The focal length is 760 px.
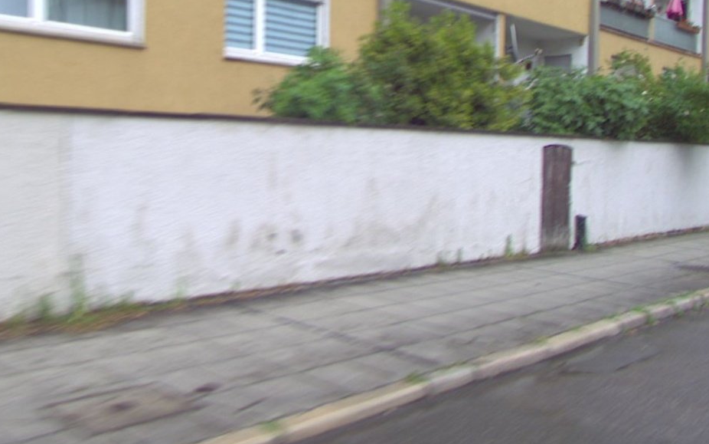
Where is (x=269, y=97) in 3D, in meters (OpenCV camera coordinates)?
(-1.10, -1.54, 9.66)

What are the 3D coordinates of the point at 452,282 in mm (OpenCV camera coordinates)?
(1126, 676, 9255)

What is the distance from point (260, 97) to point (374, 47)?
1940 mm

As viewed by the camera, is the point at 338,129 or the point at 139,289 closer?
the point at 139,289

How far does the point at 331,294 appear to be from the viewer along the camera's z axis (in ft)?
26.3

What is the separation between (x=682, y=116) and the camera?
1722cm

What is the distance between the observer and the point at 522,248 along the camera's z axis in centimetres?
1209

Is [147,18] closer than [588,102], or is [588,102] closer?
[147,18]

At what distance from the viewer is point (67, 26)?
31.0 ft

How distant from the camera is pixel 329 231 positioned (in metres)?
8.66

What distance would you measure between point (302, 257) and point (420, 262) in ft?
7.26

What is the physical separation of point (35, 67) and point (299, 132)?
3.62 meters

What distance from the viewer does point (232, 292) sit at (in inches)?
297

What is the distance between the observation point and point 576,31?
2072 cm

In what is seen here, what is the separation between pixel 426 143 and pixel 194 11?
392 centimetres

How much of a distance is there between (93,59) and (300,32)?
423cm

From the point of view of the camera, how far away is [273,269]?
8.05 metres

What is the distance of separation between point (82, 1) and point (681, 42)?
22440 millimetres

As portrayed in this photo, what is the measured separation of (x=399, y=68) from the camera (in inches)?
393

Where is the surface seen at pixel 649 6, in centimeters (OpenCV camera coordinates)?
(875, -622, 2378)

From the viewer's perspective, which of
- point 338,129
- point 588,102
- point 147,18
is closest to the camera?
point 338,129

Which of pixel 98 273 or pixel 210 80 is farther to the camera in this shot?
pixel 210 80

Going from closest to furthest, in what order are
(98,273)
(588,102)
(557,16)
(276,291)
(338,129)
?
(98,273)
(276,291)
(338,129)
(588,102)
(557,16)
